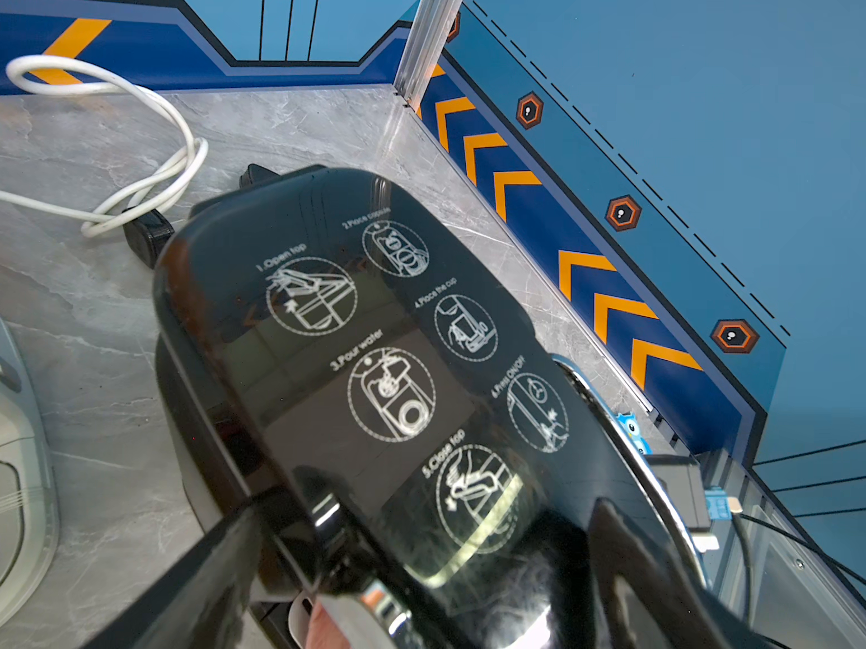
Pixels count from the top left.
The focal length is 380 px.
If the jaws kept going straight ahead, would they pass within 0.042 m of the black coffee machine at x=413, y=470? Yes
